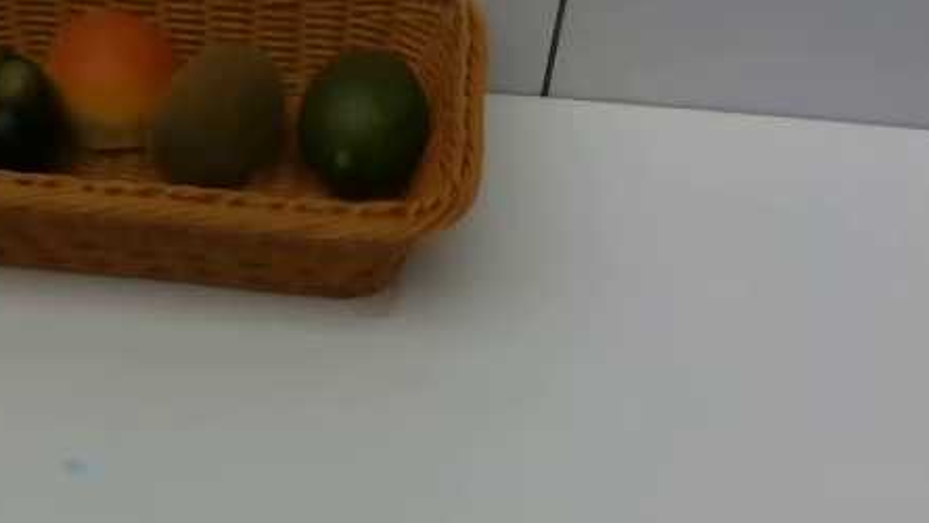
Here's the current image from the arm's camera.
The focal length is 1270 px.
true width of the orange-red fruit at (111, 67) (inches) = 2.2
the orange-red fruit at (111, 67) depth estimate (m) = 0.604
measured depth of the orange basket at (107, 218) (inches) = 20.5
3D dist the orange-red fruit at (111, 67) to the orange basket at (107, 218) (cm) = 11.8
